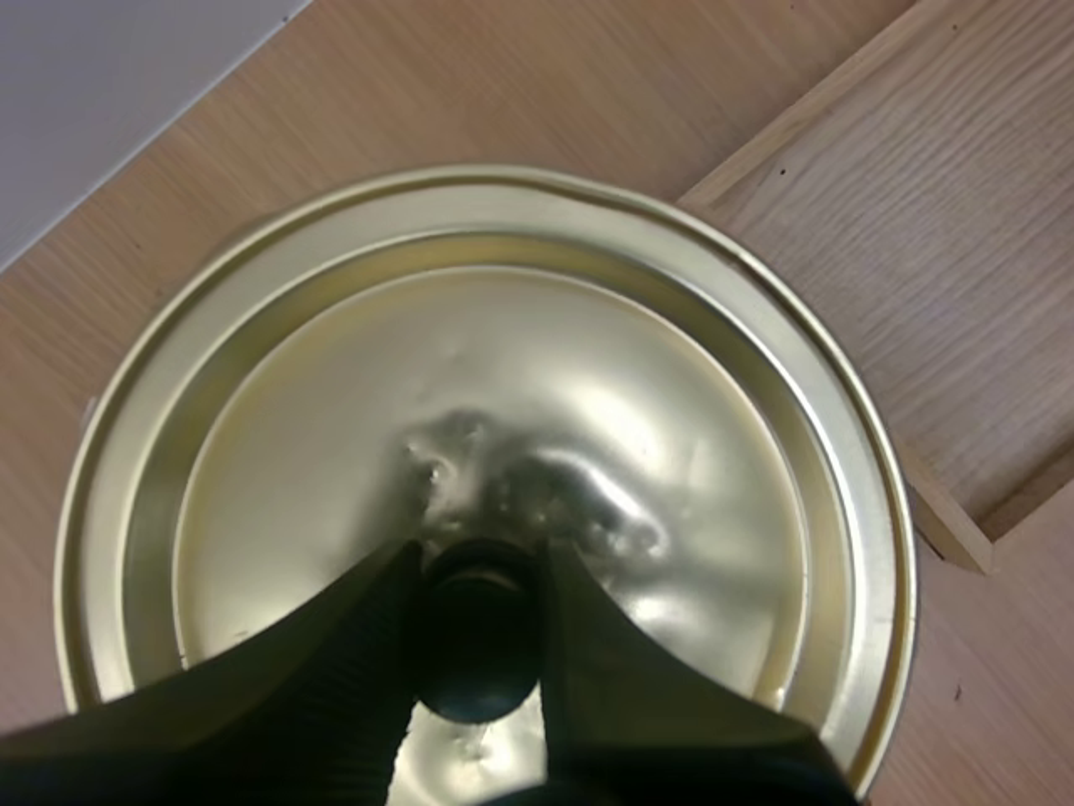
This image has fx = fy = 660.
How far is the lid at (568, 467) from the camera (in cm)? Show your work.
Real size ≈ 16.2 cm
Edges: (95, 415), (905, 504)
Size in the image = √((905 - 95)² + (504 - 415)²) = 815 px
Depth = focal length × real size / size in the image = 660 × 16.2 / 815 = 13.1 cm
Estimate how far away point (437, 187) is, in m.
0.128
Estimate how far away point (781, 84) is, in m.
0.236
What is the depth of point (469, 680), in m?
0.114
